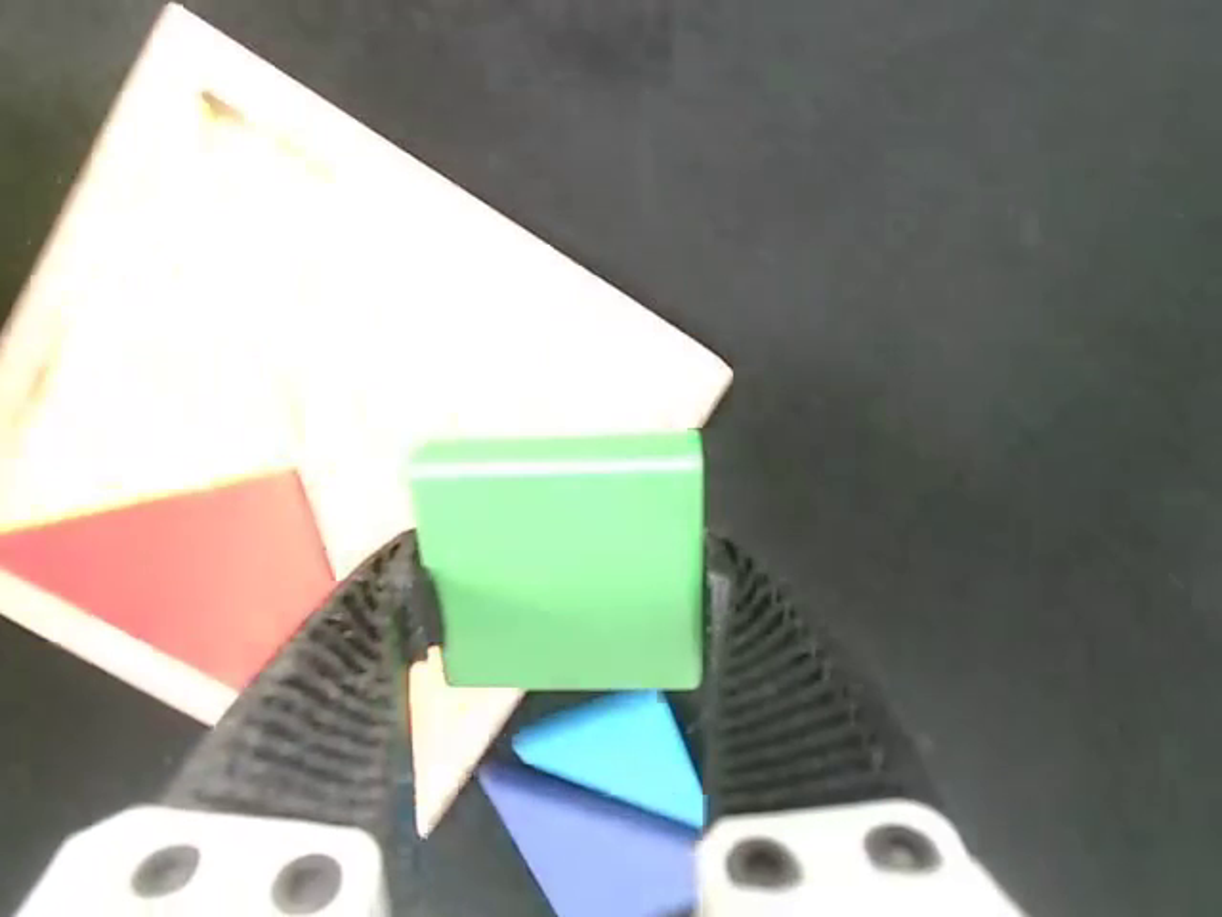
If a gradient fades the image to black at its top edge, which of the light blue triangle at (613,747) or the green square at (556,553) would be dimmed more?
The green square
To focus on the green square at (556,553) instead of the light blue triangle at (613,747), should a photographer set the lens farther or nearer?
Nearer
